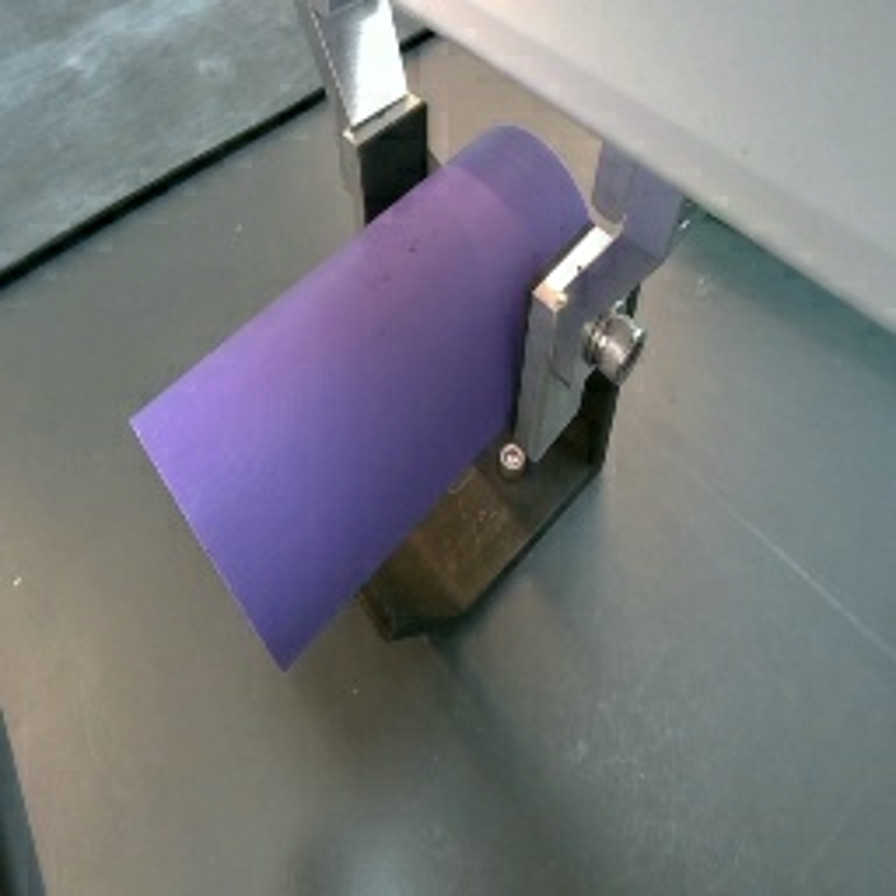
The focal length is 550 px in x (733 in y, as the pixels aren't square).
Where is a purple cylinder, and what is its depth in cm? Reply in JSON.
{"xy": [306, 446], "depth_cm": 10.9}
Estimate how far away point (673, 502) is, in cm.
21.4
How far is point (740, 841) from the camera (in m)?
0.159
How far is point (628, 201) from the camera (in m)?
0.106
